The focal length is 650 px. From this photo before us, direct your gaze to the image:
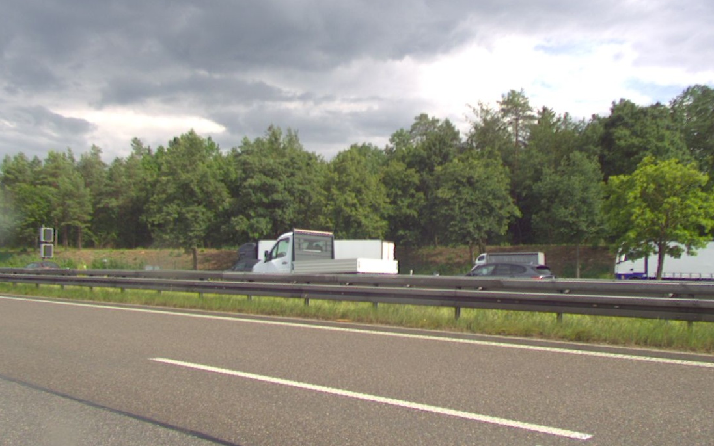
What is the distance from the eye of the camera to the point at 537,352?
9290 mm

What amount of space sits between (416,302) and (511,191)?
2584 inches

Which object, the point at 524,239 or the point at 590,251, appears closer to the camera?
the point at 590,251

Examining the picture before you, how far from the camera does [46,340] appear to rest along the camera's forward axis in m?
11.1

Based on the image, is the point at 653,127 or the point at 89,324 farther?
the point at 653,127

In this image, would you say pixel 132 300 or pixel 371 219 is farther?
pixel 371 219

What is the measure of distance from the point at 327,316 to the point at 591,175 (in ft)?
162

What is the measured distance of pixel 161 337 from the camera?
37.0 ft

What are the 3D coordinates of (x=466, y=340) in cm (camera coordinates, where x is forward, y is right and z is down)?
(1119, 190, 197)

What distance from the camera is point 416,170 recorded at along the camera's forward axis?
7451cm

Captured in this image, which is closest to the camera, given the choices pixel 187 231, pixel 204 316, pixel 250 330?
pixel 250 330

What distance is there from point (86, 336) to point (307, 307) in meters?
4.67

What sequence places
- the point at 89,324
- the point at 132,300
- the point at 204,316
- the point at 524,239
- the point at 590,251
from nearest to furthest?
the point at 89,324
the point at 204,316
the point at 132,300
the point at 590,251
the point at 524,239

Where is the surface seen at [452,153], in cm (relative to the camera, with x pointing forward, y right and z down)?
(7558, 1105, -777)

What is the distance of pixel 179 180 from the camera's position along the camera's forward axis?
72918 millimetres

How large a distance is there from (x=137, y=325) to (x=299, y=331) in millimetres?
3726

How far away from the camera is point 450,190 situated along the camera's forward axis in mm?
61713

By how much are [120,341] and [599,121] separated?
245ft

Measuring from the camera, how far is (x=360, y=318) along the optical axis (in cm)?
1294

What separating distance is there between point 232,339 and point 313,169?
68.9 m

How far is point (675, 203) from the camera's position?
35741 mm

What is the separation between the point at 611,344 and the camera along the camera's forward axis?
9664 mm

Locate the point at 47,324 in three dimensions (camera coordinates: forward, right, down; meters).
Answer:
(13.87, -6.73, 2.14)
